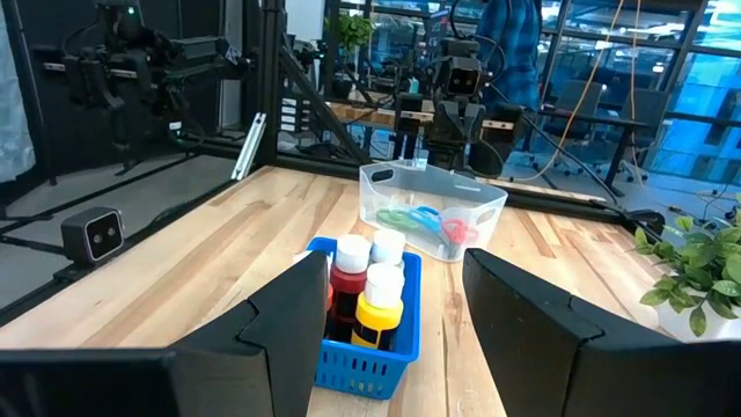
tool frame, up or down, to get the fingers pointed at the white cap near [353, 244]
down

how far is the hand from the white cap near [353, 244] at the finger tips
194mm

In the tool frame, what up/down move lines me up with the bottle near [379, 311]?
down by 106mm

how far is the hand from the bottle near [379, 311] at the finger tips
165mm

